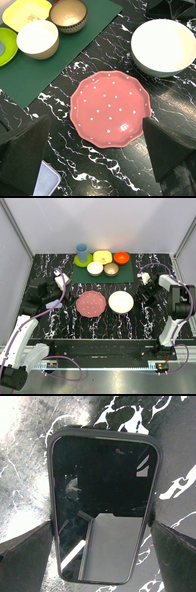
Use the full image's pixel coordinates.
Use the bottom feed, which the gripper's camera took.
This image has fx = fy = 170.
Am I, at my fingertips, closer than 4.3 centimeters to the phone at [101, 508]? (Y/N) Y
